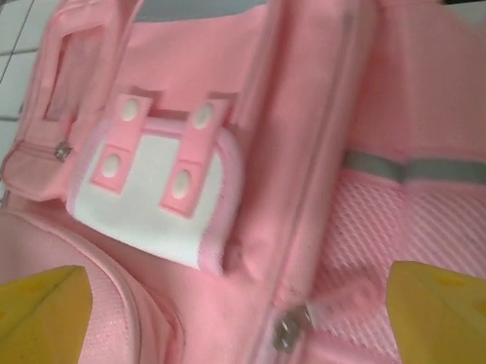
<question>If someone looks at this photo as it is, which side, left or right, should they search for the grey reflective strip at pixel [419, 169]?
A. left
B. right</question>
<answer>B. right</answer>
<question>If one sentence says the grey reflective strip is not left of centre and another says the grey reflective strip is not right of centre, which sentence is wrong, the first or the second?
A. the second
B. the first</question>
<answer>A. the second</answer>
